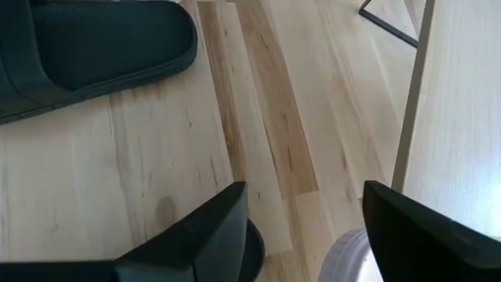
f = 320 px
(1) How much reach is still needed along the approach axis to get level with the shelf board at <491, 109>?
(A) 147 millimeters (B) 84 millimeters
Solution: (A)
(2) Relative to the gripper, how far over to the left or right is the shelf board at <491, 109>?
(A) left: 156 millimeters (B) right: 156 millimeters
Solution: (B)
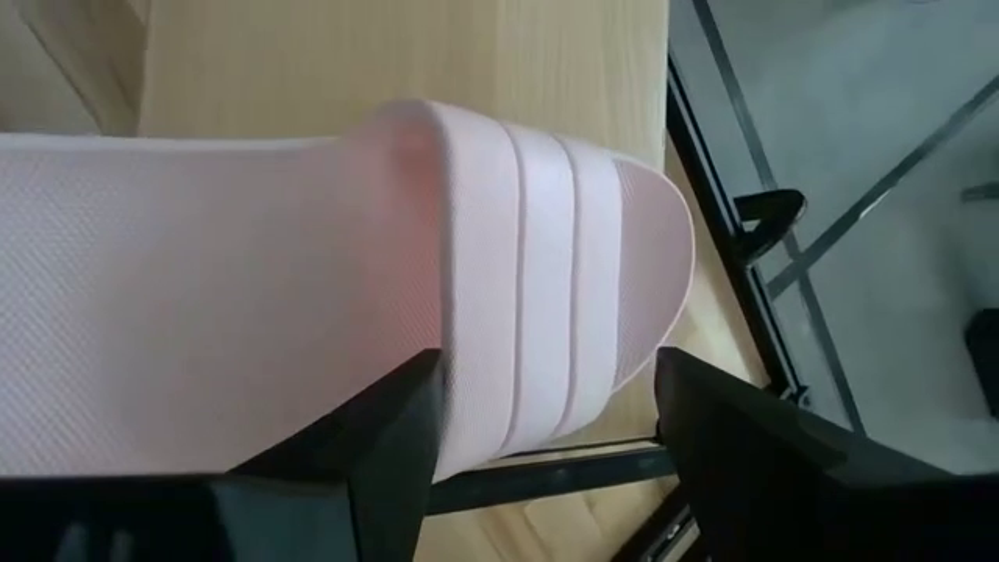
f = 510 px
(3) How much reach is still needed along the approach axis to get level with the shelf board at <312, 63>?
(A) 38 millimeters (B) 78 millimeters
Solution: (B)
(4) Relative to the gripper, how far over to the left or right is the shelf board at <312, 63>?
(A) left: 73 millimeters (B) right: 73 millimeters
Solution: (A)
